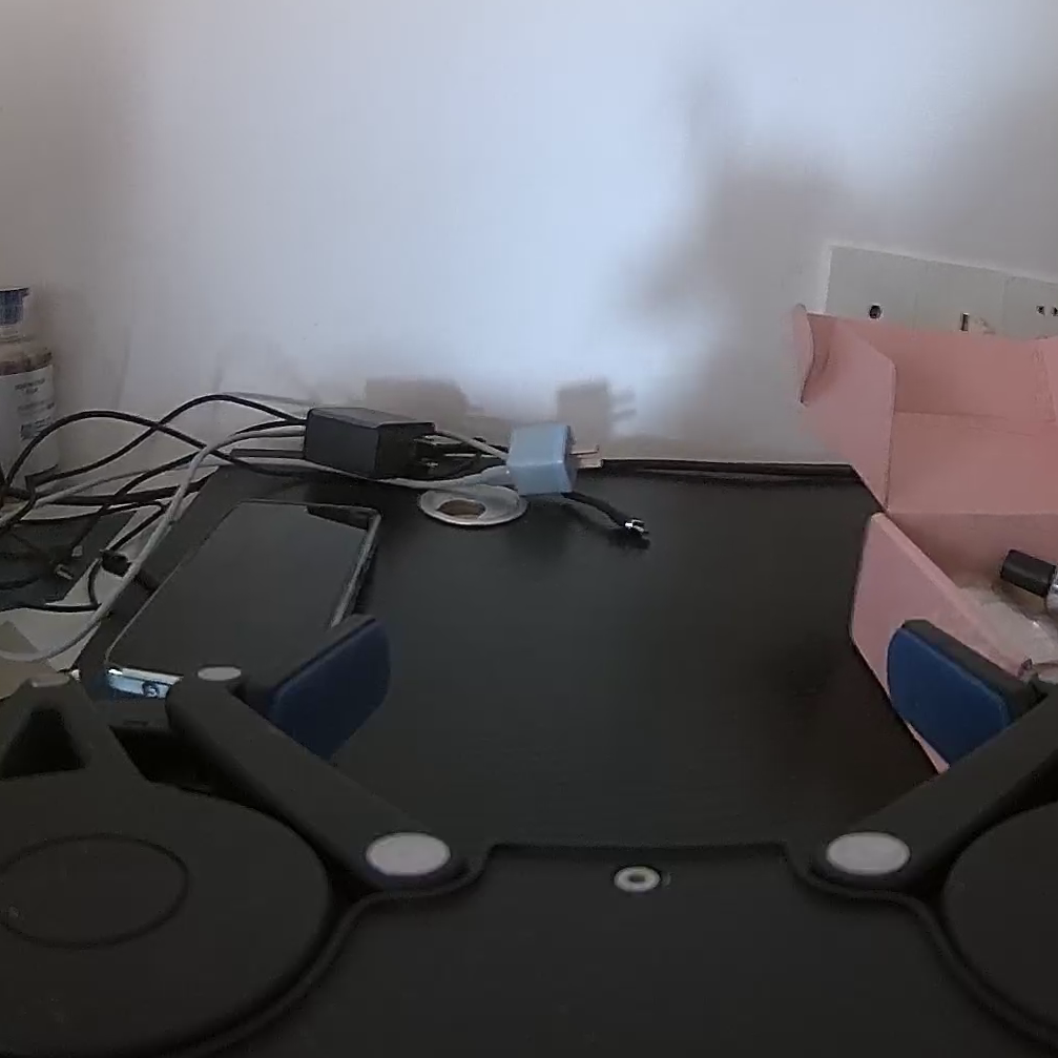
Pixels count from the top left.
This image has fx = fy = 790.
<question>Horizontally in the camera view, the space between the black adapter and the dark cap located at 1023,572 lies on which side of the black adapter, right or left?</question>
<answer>Right</answer>
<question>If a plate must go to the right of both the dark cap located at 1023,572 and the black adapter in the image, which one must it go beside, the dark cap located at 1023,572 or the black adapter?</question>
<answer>The dark cap</answer>
